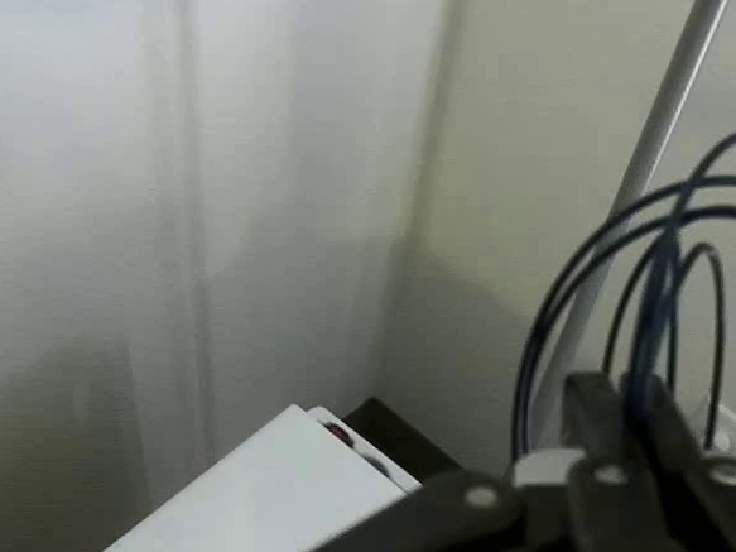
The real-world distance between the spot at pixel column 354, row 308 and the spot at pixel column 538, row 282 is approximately 25 centimeters.
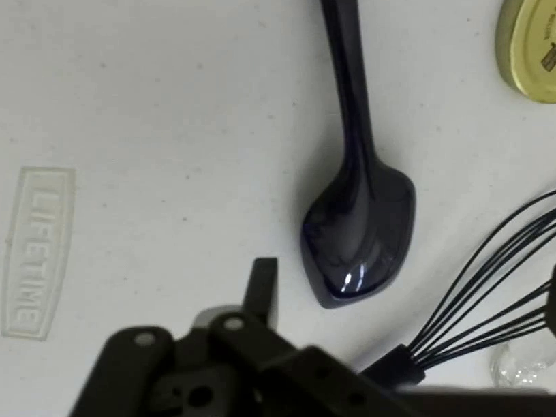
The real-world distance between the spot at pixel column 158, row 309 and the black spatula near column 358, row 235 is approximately 9 centimeters.
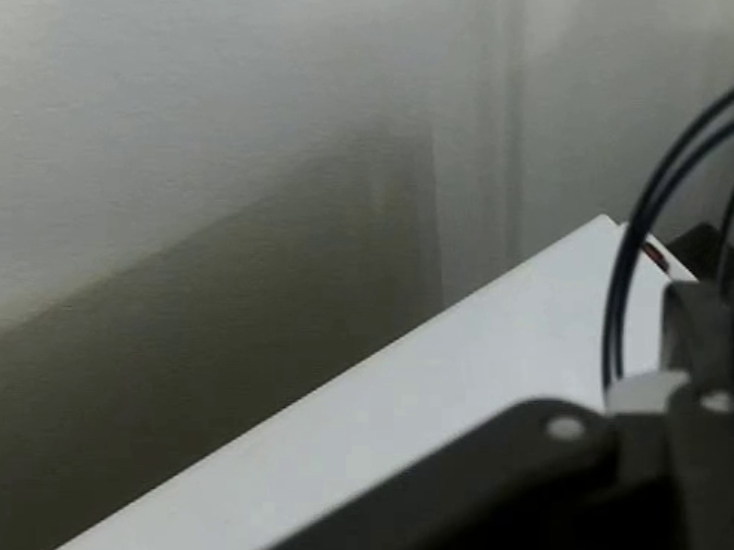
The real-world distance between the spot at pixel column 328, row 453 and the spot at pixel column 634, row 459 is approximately 49 centimeters.
